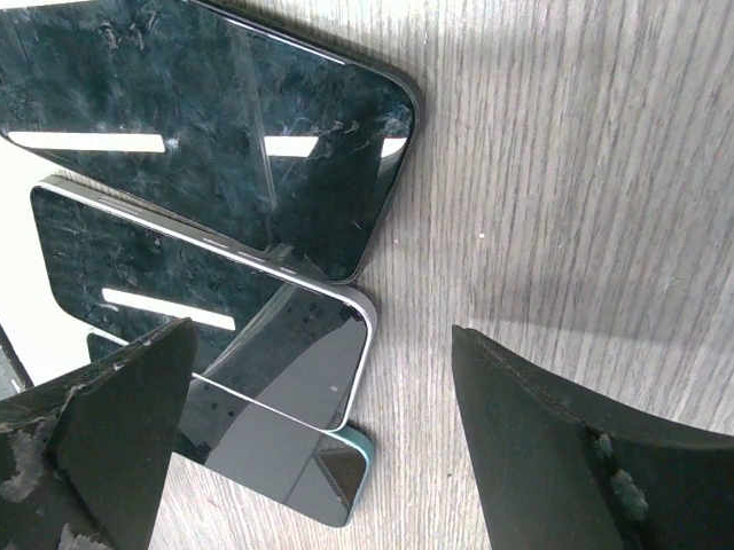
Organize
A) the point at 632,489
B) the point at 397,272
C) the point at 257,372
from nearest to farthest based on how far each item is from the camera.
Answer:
1. the point at 632,489
2. the point at 397,272
3. the point at 257,372

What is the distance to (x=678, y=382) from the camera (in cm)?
15.4

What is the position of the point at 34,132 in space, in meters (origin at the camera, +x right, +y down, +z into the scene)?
(-0.119, -0.051, 0.168)

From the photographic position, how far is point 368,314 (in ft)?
0.54

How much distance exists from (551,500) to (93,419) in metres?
0.08

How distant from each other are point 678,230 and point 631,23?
0.172ft

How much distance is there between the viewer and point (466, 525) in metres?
0.23

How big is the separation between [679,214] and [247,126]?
0.12 m

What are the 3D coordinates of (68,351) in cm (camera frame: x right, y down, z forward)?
(-16.0, 4.1, 25.3)

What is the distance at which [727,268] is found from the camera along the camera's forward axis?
0.434 ft

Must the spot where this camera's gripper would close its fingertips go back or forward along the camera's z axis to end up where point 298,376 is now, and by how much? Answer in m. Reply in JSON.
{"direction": "forward", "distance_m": 0.043}

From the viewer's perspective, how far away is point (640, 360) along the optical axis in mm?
154

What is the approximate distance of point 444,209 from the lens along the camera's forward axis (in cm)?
14.6

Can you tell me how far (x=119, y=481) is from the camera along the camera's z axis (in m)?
0.10

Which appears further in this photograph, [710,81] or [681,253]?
[681,253]

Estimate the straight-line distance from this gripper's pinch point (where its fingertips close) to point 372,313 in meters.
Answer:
0.03

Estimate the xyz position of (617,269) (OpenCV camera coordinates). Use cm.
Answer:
(6.8, -0.1, 14.1)

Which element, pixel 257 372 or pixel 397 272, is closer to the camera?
pixel 397 272

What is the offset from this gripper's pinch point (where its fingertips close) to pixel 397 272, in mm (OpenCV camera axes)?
(24, -18, 14)

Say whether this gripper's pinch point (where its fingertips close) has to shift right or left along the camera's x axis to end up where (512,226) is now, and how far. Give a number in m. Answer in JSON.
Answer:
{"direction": "right", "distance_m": 0.055}

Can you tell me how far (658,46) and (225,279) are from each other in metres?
0.14

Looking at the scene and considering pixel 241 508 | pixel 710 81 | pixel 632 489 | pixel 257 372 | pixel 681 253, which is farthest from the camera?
pixel 241 508

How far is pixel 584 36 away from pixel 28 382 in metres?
0.33

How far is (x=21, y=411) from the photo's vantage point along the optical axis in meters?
0.07

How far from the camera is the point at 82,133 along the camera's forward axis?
161 millimetres

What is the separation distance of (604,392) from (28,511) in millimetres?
158

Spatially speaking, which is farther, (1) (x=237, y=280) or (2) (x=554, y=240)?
(1) (x=237, y=280)
